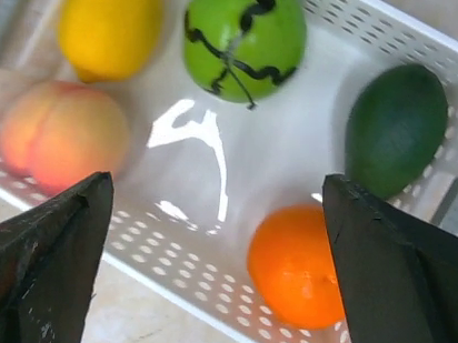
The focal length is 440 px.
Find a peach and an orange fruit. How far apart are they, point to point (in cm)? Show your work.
Peach: pixel (65, 133), depth ≈ 26.4 cm
Orange fruit: pixel (289, 259), depth ≈ 26.3 cm
Offset in the image plane ≈ 15.6 cm
Depth offset = 26.4 − 26.3 = 0.1 cm
Total distance = √(offset in the image plane² + depth offset²) = √(15.6² + 0.1²) = 15.6 cm
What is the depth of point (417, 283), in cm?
8.0
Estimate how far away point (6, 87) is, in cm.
28.8
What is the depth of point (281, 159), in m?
0.327
